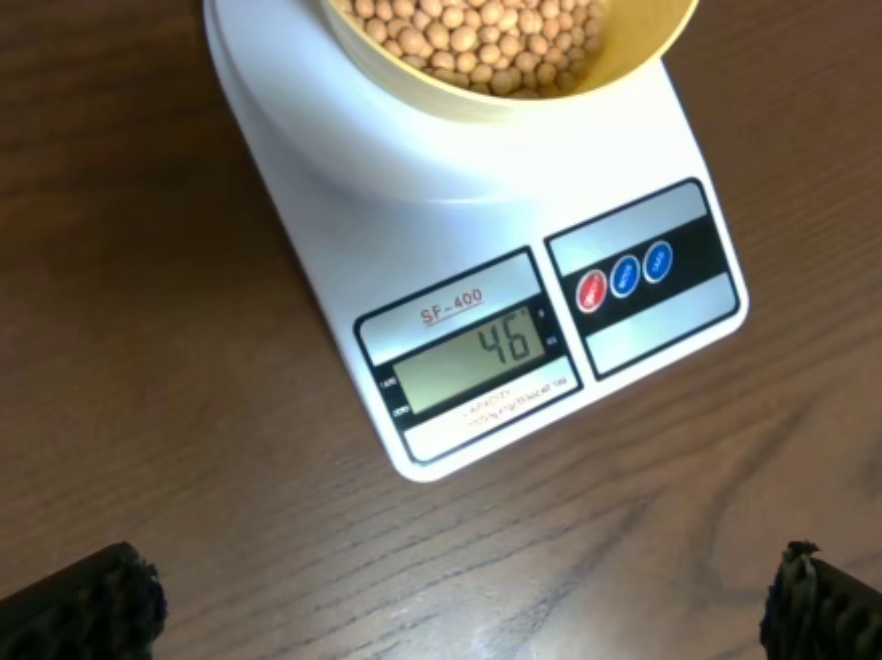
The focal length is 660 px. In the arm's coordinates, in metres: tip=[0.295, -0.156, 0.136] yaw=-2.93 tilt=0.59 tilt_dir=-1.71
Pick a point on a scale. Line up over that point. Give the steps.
Scale: pixel (516, 250)
Where the gripper would land: (378, 491)
Gap right in the picture ≈ 0.044 m
Gap up in the picture ≈ 0.085 m
Picture right, in the arm's axes = (cos(yaw), sin(yaw)) = (cos(-2.93), sin(-2.93)) = (-0.978, -0.210)
Picture up, in the arm's axes = (-sin(yaw), cos(yaw)) = (0.210, -0.978)
Move = gap right * picture right + gap up * picture up = 0.044 * (-0.978, -0.210) + 0.085 * (0.210, -0.978) = (-0.025, -0.092) m
Target = tip + move = (0.295, -0.156) + (-0.025, -0.092) = (0.270, -0.248) m
Length of the move = sqrt((-0.025)^2 + (-0.092)^2) = 0.095 m
Already lined up (within 0.02 m)? 0.095 >= 0.02, so no
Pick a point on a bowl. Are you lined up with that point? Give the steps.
Bowl: pixel (417, 91)
Where the gripper would land: (378, 491)
Gap right in the picture ≈ 0.002 m
Gap up in the picture ≈ 0.112 m
Picture right, in the arm's axes = (cos(yaw), sin(yaw)) = (cos(-2.93), sin(-2.93)) = (-0.978, -0.210)
Picture up, in the arm's axes = (-sin(yaw), cos(yaw)) = (0.210, -0.978)
Move = gap right * picture right + gap up * picture up = 0.002 * (-0.978, -0.210) + 0.112 * (0.210, -0.978) = (0.022, -0.110) m
Target = tip + move = (0.295, -0.156) + (0.022, -0.110) = (0.317, -0.266) m
Length of the move = sqrt(0.022^2 + (-0.110)^2) = 0.112 m
Lined up (within 0.02 m)? 0.112 >= 0.02, so no
